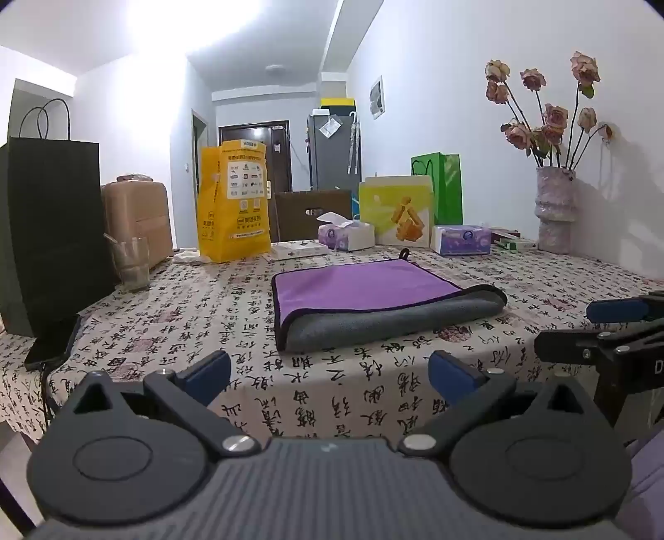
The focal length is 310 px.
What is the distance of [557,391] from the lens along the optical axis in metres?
0.069

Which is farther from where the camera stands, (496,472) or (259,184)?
(259,184)

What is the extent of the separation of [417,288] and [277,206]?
1177 mm

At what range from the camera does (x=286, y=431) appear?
0.879ft

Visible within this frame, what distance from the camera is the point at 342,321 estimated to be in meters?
0.329

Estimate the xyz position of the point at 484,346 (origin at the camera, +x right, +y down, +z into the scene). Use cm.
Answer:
(16.1, 7.3, 29.3)

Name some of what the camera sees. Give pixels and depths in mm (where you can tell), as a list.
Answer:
- glass (131, 264)
- yellow bag (232, 204): 723 mm

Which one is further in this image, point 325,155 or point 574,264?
point 325,155

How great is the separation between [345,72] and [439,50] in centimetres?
272.4

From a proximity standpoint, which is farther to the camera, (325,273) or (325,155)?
(325,155)

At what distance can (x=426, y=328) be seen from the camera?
34.2cm

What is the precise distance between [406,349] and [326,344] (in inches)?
3.25

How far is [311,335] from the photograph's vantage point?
1.019 ft

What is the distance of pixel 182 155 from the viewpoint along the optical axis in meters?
2.983

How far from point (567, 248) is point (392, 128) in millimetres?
1906

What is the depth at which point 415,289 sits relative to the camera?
47.5 centimetres

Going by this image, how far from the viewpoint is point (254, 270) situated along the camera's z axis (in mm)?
666

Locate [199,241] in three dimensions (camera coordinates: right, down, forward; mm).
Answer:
(-355, -98, 788)
